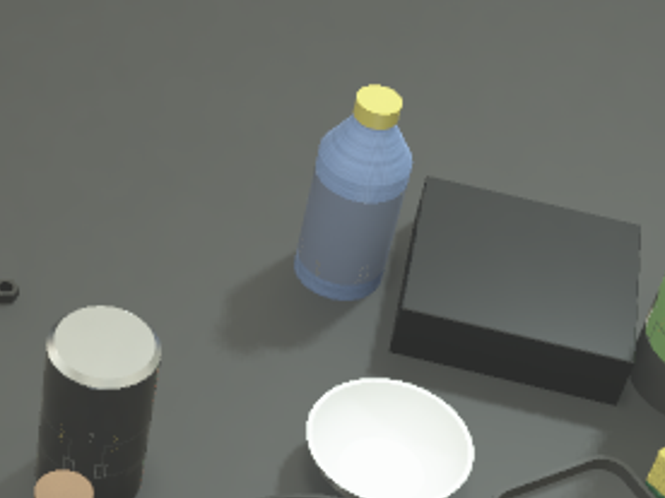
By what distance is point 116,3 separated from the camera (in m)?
1.46

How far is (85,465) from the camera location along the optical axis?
1.03 metres

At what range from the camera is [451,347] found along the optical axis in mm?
1203

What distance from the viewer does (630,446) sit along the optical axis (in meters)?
1.19

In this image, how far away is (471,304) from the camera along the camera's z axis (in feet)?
3.94

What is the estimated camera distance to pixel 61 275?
1.22 m
